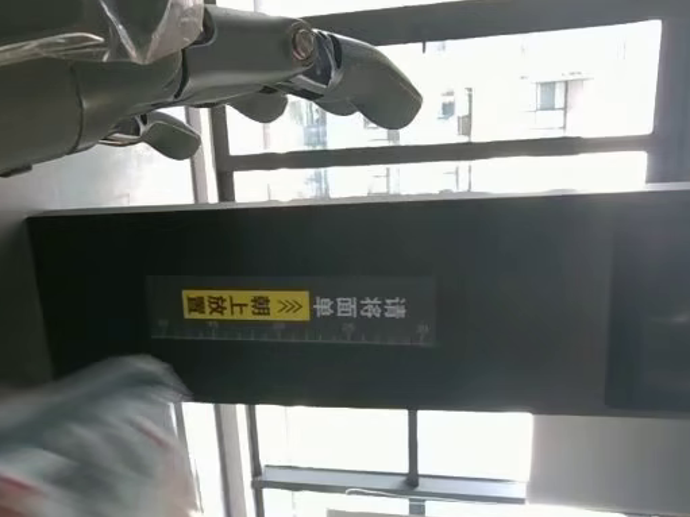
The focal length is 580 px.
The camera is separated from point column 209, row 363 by 16 inches.
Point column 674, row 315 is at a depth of 14 inches.
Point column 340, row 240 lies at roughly 15 inches from the camera.
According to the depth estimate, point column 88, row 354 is 16 inches from the camera.
